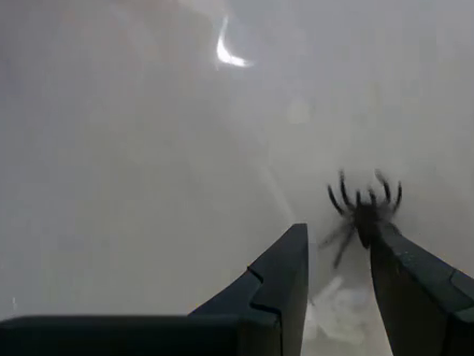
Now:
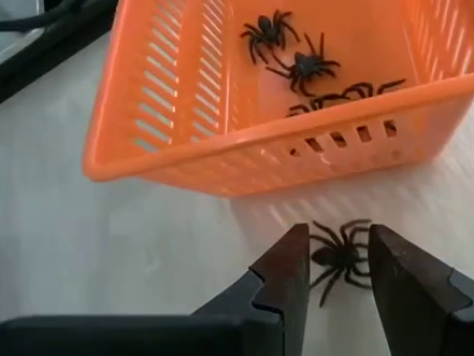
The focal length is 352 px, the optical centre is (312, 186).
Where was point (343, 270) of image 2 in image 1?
moved
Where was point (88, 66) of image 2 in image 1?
out of view
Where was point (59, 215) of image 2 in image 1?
out of view
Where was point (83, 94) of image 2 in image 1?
out of view
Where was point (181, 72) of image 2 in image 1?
out of view
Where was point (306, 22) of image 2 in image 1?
out of view
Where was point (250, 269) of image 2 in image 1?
on the gripper
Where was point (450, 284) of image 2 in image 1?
on the gripper
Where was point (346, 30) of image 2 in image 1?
out of view
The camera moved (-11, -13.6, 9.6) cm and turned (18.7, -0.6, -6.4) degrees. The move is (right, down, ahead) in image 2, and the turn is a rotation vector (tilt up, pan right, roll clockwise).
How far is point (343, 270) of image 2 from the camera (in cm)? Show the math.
Same point in image 1: it moved, so can't triangulate
Depth: about 12.2 cm
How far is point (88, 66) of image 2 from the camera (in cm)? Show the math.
Same point in image 1: out of view, so can't triangulate
Depth: about 22.2 cm
